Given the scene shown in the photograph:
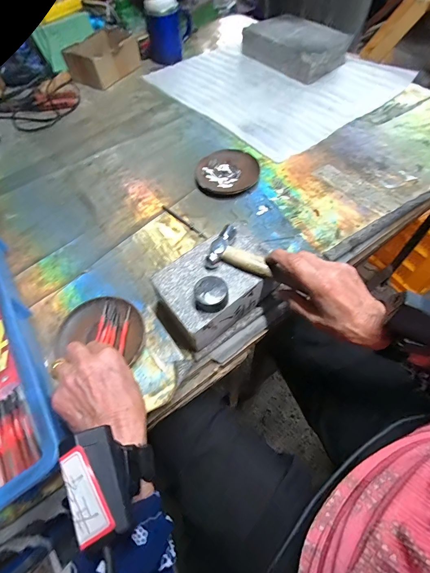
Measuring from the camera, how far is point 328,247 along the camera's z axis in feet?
1.445

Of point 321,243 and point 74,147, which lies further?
point 74,147

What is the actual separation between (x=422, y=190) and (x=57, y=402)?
1.987 feet

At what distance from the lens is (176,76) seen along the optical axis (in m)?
0.749

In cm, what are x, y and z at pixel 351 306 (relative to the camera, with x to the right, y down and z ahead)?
(13.3, 1.9, 28.4)

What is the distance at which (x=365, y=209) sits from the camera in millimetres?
477

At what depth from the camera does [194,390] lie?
0.371 meters

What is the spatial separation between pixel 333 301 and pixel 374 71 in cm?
71.5

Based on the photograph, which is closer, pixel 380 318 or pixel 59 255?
pixel 380 318

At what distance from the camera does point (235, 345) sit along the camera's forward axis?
37.9cm

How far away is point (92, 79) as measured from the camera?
2.414 ft

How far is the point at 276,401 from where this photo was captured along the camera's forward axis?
83.6 cm

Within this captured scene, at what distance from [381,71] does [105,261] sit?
75.8 centimetres

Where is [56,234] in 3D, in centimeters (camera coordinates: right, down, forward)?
(-27.2, -9.0, 49.7)

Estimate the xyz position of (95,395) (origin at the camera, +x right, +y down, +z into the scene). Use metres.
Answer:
(-0.109, 0.100, 0.264)

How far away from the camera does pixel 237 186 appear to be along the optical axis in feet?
1.683

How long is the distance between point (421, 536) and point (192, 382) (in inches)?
9.58

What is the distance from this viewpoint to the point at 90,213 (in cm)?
51.9

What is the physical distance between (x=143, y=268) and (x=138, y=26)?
0.998 metres

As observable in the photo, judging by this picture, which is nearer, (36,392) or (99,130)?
(36,392)

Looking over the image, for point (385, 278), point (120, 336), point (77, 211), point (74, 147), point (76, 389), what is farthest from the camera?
point (385, 278)

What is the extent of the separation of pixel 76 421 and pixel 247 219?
0.366m

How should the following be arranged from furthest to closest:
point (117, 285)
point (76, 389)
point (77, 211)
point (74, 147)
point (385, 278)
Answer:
1. point (385, 278)
2. point (74, 147)
3. point (77, 211)
4. point (117, 285)
5. point (76, 389)
